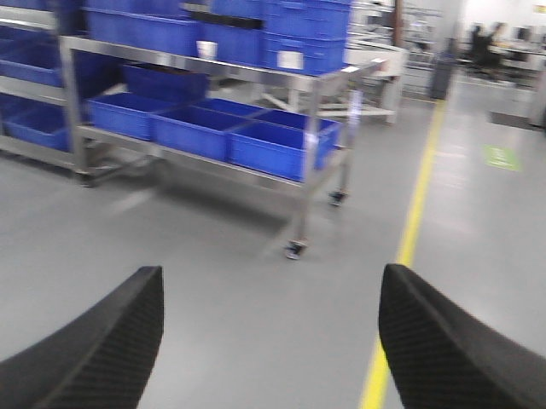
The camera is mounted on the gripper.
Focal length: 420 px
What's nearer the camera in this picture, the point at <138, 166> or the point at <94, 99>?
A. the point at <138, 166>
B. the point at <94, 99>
B
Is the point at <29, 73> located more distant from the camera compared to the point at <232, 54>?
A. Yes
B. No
A
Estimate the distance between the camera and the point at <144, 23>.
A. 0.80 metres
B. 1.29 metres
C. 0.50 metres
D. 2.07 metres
D
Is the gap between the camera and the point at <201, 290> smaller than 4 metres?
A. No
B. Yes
B
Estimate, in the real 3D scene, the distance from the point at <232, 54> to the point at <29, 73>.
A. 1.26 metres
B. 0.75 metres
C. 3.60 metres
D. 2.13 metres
A
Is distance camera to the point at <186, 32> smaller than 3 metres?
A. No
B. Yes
B
